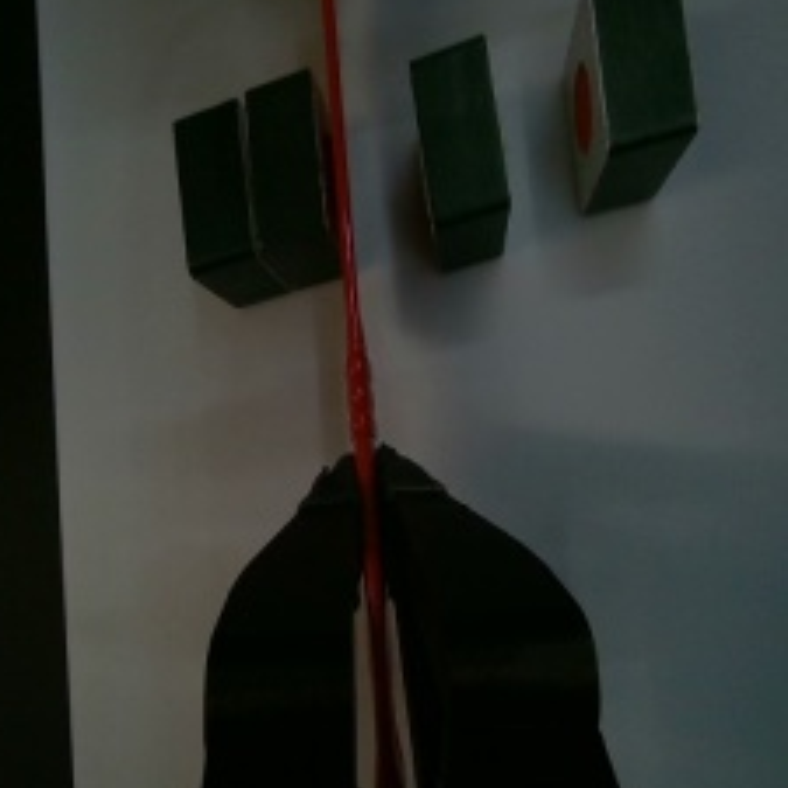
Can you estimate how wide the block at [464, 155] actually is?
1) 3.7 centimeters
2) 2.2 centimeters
2
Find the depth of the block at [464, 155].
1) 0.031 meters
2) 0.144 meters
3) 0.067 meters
2
